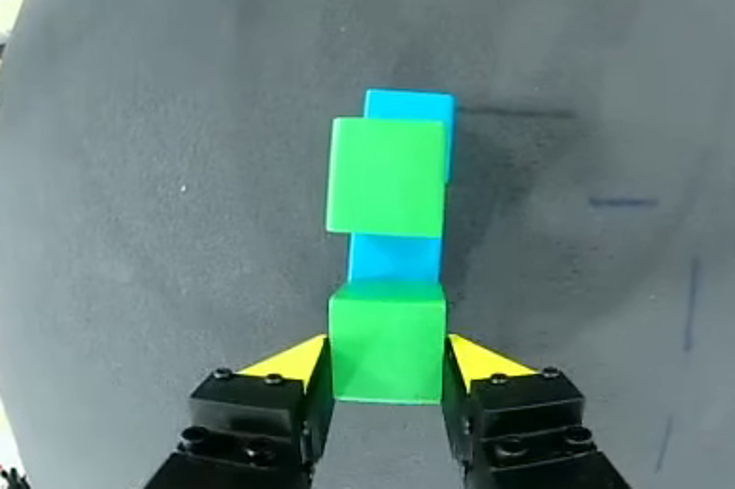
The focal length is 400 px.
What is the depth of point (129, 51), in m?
0.172
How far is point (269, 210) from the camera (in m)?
0.162
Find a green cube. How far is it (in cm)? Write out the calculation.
Location: (386, 163)
Endpoints: (329, 174), (445, 179)
Apparent span = √((445 − 329)² + (179 − 174)²) = 116 px
Physical span ≈ 3.0 cm
Depth = focal length × physical span ÷ apparent span = 400 × 3.0 ÷ 116 = 10.3 cm
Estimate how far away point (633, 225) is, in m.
0.152
